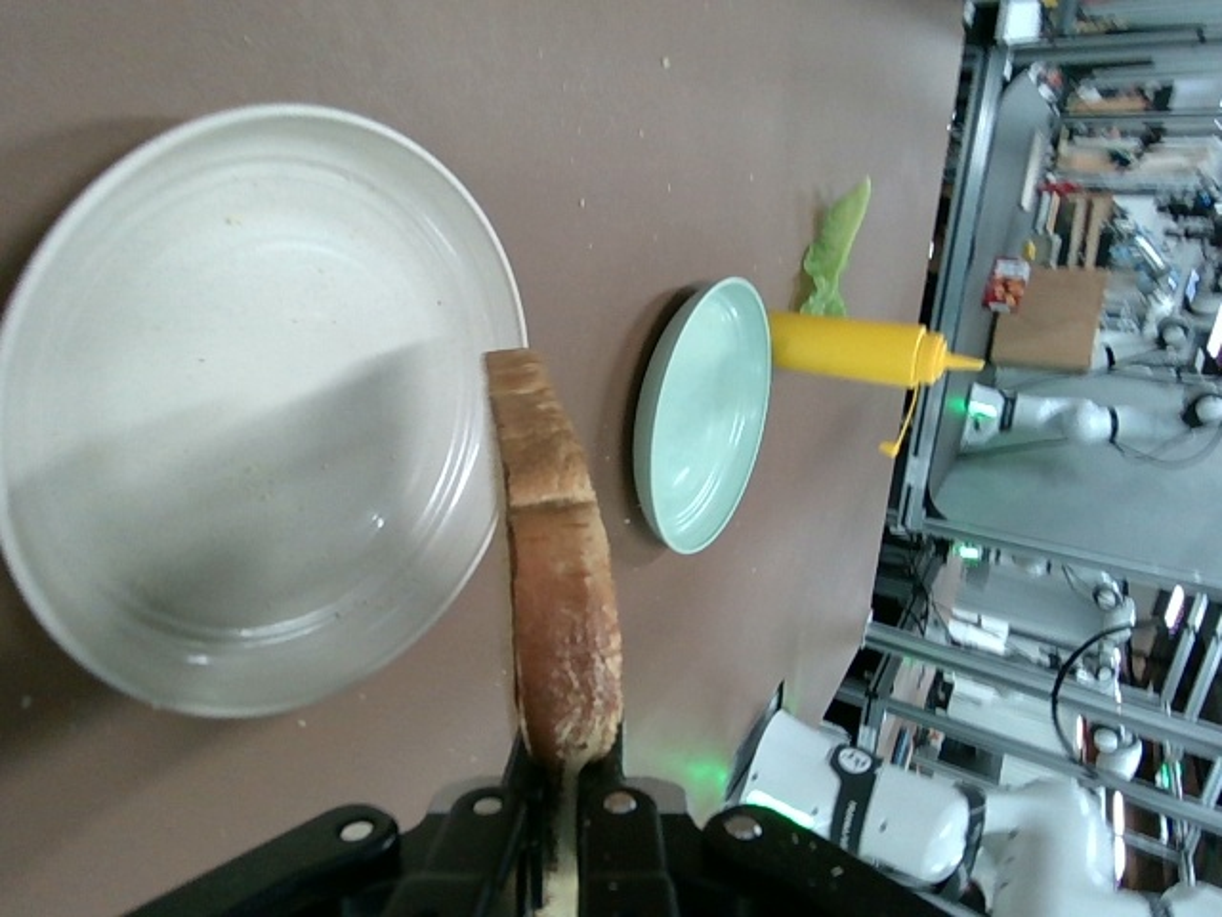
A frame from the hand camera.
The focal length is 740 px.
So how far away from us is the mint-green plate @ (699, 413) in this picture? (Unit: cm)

~56.7 centimeters.

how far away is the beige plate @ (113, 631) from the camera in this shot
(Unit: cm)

~21.1 centimeters.

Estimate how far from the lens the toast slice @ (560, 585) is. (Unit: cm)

~12.4 centimeters.

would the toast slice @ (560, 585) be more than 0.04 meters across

No.

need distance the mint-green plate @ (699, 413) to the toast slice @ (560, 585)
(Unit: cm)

~45.3 centimeters.

